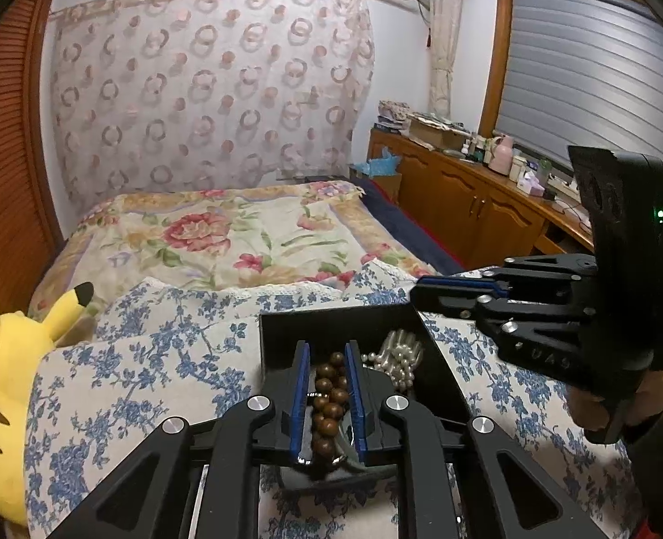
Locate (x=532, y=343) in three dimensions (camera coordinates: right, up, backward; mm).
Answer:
(87, -31, -94)

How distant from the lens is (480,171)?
1.349 metres

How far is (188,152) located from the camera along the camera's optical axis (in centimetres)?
158.6

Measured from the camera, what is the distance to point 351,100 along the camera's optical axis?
1.808 m

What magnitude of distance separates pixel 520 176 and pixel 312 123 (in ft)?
4.678

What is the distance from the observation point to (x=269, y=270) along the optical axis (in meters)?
0.778

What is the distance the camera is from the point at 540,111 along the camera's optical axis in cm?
117.9

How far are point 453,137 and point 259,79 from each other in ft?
4.280

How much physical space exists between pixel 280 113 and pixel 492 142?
4.600ft

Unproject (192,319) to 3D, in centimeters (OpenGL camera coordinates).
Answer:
(-29.3, -10.4, -53.5)

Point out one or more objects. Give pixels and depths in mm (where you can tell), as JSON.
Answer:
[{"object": "white pearl string", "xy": [399, 357]}, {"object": "black open box", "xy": [328, 330], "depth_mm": 223}, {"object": "brown wooden bead string", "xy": [327, 402]}, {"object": "flowered bedspread", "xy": [219, 238], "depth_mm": 900}, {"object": "wooden cabinet", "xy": [483, 209], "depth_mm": 1307}]

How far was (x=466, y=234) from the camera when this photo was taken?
4.753 ft

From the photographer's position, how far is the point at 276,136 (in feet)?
5.890

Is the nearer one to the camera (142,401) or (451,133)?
(142,401)

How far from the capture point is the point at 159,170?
1552 mm

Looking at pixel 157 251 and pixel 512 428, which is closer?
pixel 512 428

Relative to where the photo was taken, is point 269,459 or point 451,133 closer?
point 269,459

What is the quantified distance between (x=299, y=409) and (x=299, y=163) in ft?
6.844
